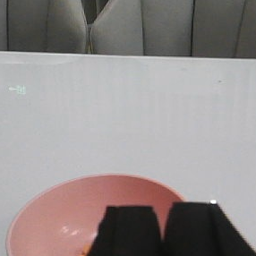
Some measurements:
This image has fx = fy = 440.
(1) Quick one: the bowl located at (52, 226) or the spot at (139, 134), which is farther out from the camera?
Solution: the spot at (139, 134)
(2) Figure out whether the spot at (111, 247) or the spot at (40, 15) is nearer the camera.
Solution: the spot at (111, 247)
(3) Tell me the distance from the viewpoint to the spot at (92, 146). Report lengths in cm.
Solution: 55.9 cm
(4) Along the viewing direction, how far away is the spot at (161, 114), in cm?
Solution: 63.4 cm
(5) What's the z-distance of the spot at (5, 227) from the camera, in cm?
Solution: 42.4 cm
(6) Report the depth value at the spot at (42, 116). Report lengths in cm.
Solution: 64.1 cm
